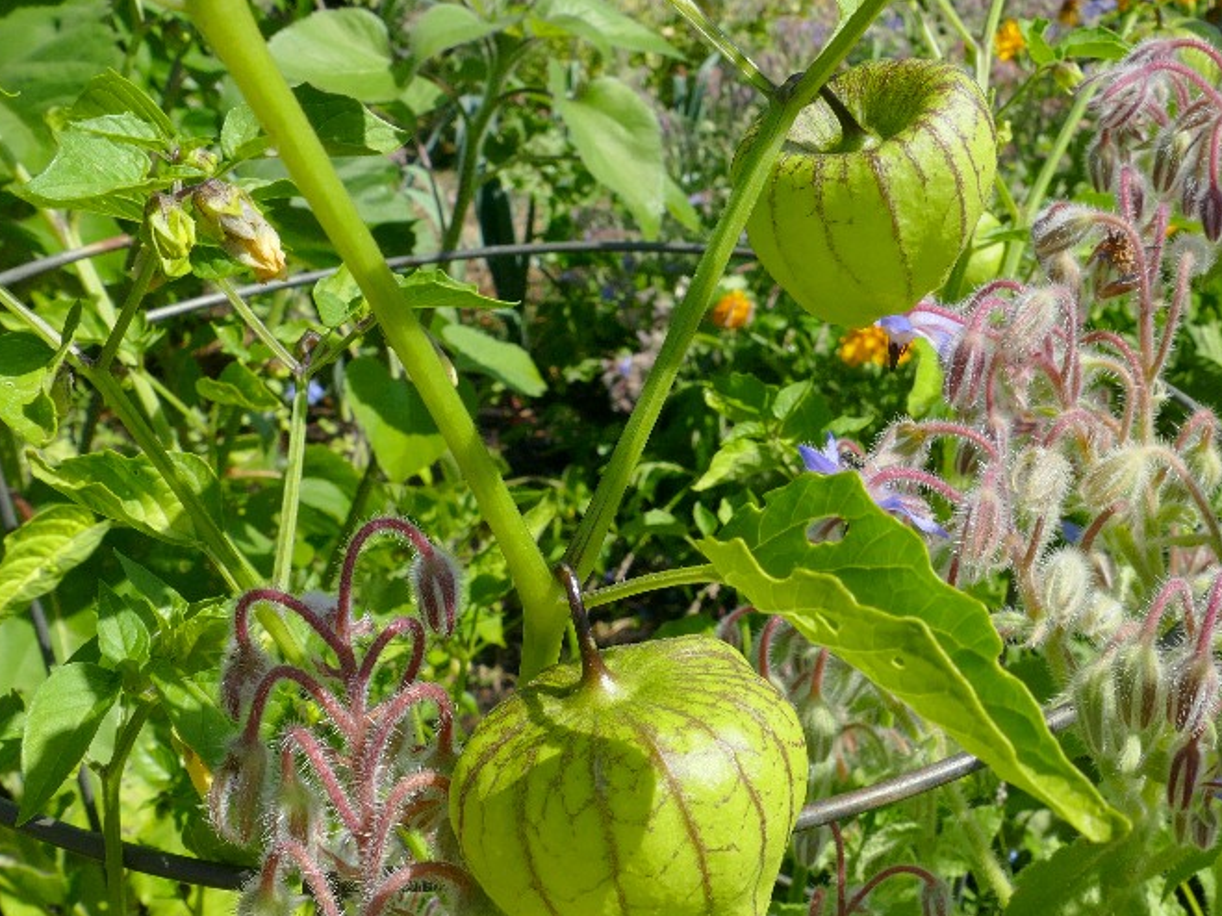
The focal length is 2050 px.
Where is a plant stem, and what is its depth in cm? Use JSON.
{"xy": [740, 210], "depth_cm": 31.5}
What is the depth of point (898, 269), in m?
0.352
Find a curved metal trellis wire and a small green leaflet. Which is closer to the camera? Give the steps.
Curved metal trellis wire: at (41, 822), depth: about 39.0 cm
Small green leaflet: at (898, 631), depth: about 25.2 cm
Compare the depths: 25.2 < 39.0
Closer to the camera: small green leaflet
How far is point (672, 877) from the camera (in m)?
0.290
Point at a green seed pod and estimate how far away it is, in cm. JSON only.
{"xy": [636, 800], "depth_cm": 28.5}
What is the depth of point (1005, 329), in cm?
43.2
